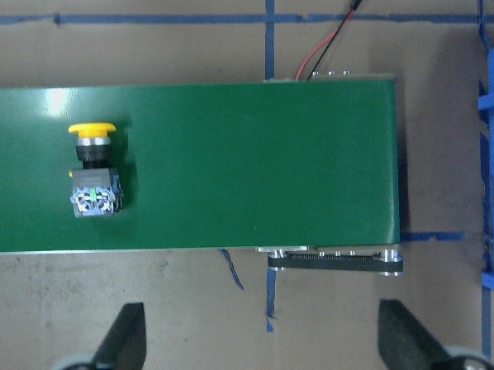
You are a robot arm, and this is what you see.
Seen from the wrist camera, the yellow-capped button @ column 92, row 130 sits off the gripper axis vertically, at 7.4 cm up.
Measured against the claw, the yellow-capped button @ column 92, row 130 lies left.
The remaining forward travel before the fingers are even with the yellow-capped button @ column 92, row 130 is 19.0 cm.
